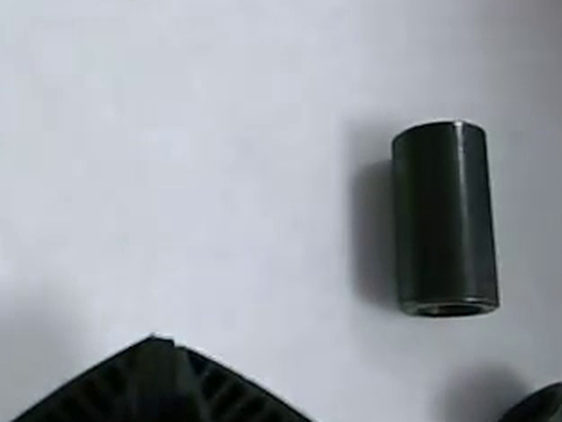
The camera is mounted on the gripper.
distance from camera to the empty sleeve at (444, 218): 15 cm
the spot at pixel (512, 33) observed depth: 18 cm
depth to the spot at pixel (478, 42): 18 cm
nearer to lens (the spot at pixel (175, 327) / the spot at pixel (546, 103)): the spot at pixel (175, 327)
